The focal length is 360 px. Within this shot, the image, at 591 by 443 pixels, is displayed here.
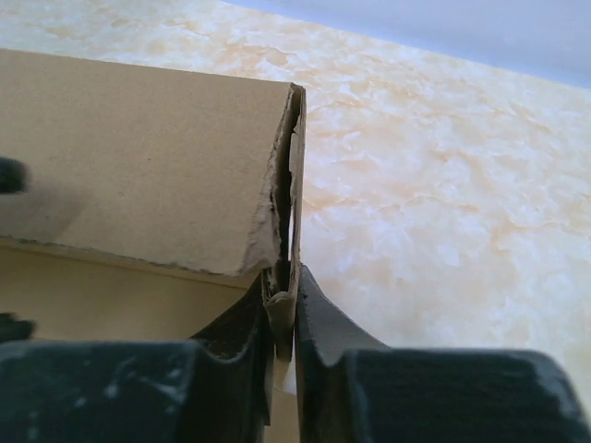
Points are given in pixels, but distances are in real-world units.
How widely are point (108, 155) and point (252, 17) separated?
0.435 metres

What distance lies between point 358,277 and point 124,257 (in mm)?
218

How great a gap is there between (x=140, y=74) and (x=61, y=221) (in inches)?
1.80

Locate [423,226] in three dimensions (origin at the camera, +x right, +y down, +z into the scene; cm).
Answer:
(10.3, 0.2, 29.1)

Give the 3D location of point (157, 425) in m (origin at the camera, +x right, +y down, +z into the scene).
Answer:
(-0.011, 0.017, 0.029)

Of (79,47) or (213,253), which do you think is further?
(79,47)

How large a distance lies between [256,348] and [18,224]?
0.167 ft

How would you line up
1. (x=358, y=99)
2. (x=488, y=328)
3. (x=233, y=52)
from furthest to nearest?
(x=233, y=52) → (x=358, y=99) → (x=488, y=328)

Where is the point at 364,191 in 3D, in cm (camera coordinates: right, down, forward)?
(5.8, -2.8, 30.7)

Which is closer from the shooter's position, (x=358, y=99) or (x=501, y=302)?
(x=501, y=302)

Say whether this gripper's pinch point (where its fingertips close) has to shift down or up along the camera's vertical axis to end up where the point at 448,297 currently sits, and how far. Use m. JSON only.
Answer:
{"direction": "down", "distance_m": 0.033}

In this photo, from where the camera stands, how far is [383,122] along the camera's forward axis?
35.1 cm

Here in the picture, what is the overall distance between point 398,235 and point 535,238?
0.362ft

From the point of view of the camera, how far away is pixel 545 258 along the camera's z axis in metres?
0.278

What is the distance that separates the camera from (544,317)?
254 millimetres

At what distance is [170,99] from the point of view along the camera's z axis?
0.291ft

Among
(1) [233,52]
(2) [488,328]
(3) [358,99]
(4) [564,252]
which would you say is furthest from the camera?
(1) [233,52]

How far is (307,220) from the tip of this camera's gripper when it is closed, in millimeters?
146

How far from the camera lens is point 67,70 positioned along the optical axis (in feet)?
0.300

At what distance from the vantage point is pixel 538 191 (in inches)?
12.25

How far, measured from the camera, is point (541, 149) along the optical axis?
1.103ft

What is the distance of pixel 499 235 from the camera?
0.943 feet

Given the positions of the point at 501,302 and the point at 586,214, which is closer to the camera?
the point at 501,302

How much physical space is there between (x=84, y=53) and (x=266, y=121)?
42.2 centimetres

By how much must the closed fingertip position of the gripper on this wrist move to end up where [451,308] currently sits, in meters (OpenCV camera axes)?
(0.114, 0.040, 0.107)

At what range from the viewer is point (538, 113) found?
36.2cm

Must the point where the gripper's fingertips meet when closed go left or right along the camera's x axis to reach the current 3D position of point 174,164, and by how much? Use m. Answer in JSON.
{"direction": "left", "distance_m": 0.022}
